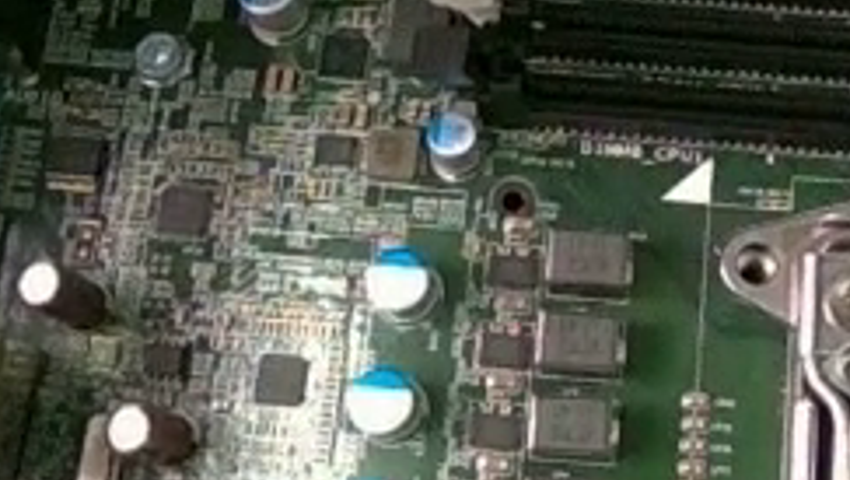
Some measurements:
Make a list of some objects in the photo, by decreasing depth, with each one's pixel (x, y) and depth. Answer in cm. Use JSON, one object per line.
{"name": "blue-topped capacitor", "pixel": [452, 138], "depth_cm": 17.6}
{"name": "blue-topped capacitor", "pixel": [400, 285], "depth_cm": 17.0}
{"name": "blue-topped capacitor", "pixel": [386, 404], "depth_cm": 16.6}

